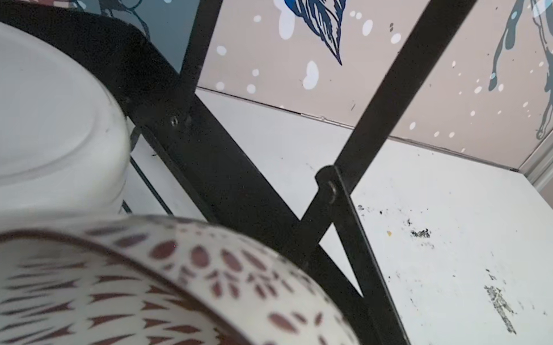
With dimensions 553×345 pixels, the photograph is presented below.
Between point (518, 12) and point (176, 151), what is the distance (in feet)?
1.413

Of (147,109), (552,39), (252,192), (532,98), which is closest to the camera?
(252,192)

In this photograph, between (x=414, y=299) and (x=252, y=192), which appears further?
(x=414, y=299)

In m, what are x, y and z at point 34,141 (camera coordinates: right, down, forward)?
(-0.071, -0.008, 0.145)

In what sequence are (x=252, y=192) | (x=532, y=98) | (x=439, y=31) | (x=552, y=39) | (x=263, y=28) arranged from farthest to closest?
(x=532, y=98) > (x=552, y=39) > (x=263, y=28) > (x=252, y=192) > (x=439, y=31)

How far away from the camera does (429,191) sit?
38.9cm

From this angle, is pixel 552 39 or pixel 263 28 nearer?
pixel 263 28

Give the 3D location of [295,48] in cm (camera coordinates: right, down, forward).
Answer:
(2.3, -11.5, 40.6)

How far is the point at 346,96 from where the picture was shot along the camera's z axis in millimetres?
448

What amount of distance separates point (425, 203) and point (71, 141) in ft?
1.015

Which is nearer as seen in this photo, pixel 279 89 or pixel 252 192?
pixel 252 192

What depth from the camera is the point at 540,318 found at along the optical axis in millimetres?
296

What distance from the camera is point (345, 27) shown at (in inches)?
15.94

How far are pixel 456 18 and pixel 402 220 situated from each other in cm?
25.0

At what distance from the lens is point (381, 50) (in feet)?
1.401

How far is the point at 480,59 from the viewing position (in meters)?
0.460

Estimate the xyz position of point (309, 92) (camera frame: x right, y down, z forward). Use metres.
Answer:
(0.040, -0.081, 0.434)

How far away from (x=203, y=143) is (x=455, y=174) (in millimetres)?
351

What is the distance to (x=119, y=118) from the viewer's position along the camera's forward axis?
0.565 ft

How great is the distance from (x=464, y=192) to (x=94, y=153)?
0.392 meters

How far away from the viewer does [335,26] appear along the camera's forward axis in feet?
1.320

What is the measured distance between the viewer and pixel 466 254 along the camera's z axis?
32.9 centimetres

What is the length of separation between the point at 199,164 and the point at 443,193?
0.941 feet
